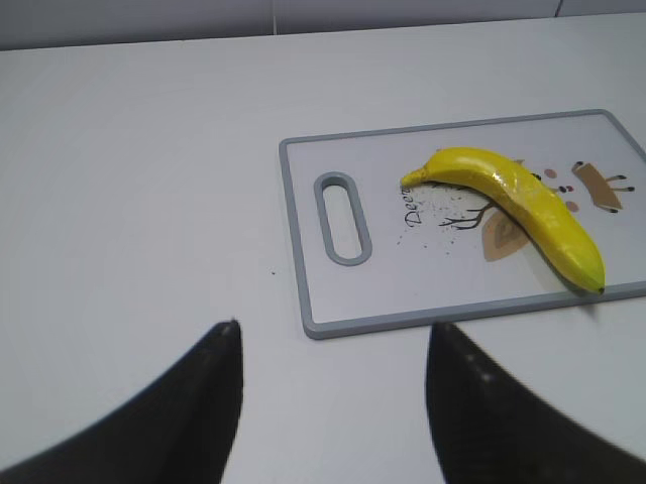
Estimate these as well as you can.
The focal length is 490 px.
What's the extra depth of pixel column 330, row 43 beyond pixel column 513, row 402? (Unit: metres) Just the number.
0.56
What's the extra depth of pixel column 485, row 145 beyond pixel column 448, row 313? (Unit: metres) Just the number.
0.12
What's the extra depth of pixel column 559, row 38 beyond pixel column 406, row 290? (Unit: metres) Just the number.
0.25
